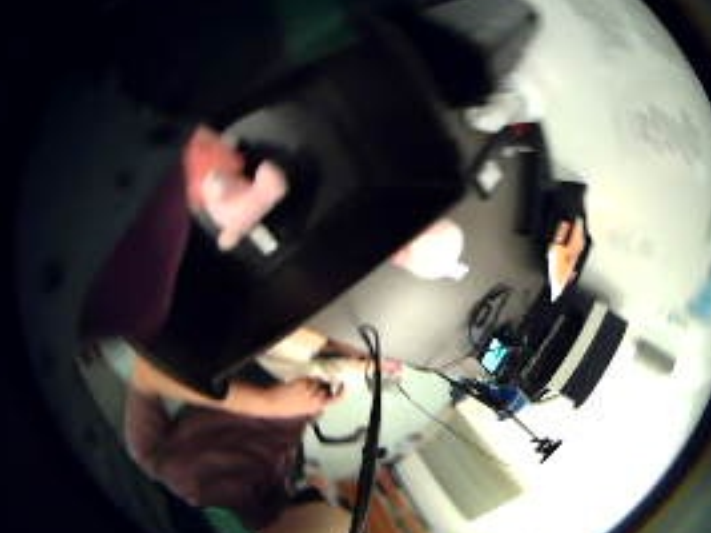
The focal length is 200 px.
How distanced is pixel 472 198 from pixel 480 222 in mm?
63

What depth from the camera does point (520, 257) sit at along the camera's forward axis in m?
0.476

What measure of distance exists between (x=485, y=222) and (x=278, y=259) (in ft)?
1.461

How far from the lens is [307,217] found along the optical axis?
0.266m

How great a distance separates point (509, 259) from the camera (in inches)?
18.25

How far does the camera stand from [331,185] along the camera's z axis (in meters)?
0.259

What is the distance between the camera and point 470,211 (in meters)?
0.385

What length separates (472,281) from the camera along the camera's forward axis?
0.436 metres

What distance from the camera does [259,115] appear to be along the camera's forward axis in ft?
0.641

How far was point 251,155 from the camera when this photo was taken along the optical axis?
0.215m

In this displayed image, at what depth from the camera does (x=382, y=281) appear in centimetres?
36.8

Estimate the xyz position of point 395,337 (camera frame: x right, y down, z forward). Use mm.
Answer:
(81, 150, 410)

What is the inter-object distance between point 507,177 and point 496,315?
38.9cm

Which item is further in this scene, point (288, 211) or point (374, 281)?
point (374, 281)

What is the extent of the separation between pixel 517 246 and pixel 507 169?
8.81 inches

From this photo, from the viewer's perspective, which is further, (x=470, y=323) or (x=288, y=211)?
(x=470, y=323)

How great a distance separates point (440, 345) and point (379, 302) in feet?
0.708

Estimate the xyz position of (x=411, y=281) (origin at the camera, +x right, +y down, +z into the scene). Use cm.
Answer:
(10.9, 3.0, 38.8)

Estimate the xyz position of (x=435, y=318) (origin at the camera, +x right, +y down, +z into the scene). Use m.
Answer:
(0.176, 0.120, 0.428)

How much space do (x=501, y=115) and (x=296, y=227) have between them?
41.1 centimetres

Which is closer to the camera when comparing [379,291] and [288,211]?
[288,211]
